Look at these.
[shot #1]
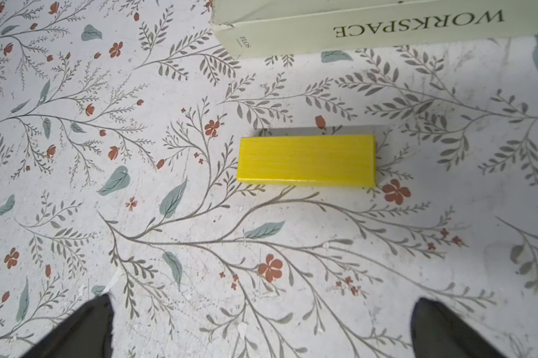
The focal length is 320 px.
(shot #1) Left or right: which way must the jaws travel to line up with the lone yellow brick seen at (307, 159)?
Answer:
right
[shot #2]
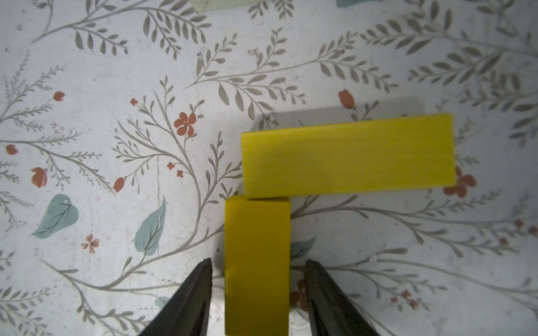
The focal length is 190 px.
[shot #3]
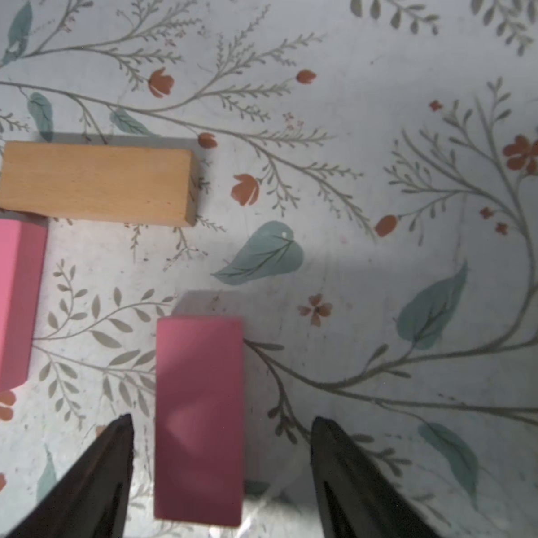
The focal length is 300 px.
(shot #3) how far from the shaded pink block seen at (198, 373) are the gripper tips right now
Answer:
21 mm
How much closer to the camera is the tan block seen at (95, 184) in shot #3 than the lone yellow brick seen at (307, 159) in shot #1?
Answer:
93 mm
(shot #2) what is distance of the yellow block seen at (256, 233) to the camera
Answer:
85 mm
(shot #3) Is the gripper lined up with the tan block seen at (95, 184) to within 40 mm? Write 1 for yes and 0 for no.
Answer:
0
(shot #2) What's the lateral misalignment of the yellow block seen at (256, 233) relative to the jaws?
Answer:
left: 2 mm
